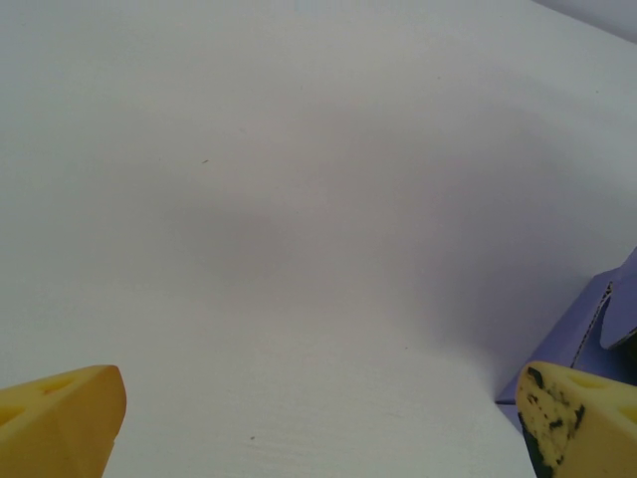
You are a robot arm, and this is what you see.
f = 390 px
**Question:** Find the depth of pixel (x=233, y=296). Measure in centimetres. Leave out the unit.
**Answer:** 24.2

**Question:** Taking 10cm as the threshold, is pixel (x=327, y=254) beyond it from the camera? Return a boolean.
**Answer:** True

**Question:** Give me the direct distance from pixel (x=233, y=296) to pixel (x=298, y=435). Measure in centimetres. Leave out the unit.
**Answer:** 9.0

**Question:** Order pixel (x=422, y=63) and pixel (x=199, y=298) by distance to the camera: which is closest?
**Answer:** pixel (x=199, y=298)

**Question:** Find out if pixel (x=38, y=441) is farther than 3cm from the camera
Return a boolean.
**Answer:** True

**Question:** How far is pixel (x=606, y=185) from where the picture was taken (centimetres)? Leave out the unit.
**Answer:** 36.2

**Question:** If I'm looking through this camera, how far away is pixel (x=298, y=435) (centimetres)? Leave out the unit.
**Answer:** 22.4

